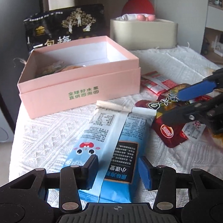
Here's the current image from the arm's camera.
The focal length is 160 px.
Input: Does the cream tub at (142,33) lie farther from the camera than the open pink box at (78,80)? (Y/N)
Output: Y
Input: How far from the camera would you say the light blue snack packet at (113,142) is? [cm]
Output: Roughly 18.4 cm.
Input: Which is closer: the point at (22,9), the point at (58,15)?
Output: The point at (58,15) is nearer.
Input: Estimate how far from the lens the black plum bag at (65,26) is. [cm]
Output: Its depth is about 40.5 cm.
